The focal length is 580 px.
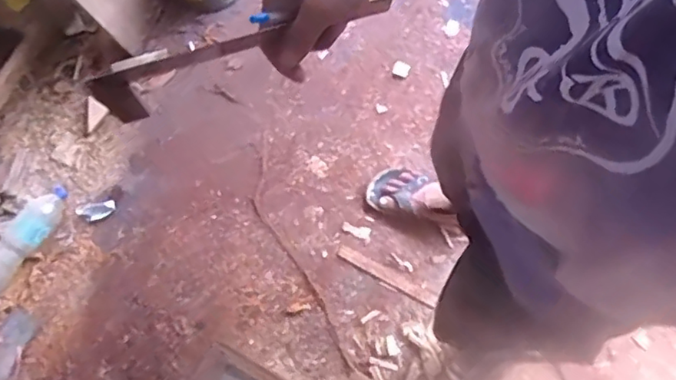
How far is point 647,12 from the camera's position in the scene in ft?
0.666

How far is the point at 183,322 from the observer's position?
1292 millimetres

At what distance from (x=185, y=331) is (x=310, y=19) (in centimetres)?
100.4

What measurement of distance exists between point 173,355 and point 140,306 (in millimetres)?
131

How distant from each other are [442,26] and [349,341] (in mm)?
791

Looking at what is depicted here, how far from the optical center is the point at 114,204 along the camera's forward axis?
1.335 metres

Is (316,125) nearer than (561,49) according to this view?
No

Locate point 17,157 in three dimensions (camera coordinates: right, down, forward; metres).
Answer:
(-0.761, -0.078, 1.357)

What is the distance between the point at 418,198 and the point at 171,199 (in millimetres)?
569

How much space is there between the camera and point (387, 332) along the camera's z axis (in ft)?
4.210

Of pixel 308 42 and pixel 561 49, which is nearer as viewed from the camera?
pixel 561 49

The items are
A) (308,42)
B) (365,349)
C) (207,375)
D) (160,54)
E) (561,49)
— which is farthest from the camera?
(160,54)

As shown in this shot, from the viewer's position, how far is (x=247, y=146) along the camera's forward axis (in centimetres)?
136.6

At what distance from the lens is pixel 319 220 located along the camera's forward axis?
1334 millimetres

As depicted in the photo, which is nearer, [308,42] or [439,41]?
[308,42]

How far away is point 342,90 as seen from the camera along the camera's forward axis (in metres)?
1.391

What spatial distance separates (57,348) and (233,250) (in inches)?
17.01

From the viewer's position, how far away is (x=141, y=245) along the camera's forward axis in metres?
1.318

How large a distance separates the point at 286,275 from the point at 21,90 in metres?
0.771

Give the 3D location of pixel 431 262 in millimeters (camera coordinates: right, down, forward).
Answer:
(209, 160, 1314)

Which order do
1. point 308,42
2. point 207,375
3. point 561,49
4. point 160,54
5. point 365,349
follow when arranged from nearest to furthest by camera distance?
point 561,49 < point 308,42 < point 207,375 < point 365,349 < point 160,54

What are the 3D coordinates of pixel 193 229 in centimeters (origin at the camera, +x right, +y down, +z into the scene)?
(-33.2, 8.8, 132.8)

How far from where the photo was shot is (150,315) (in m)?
1.298
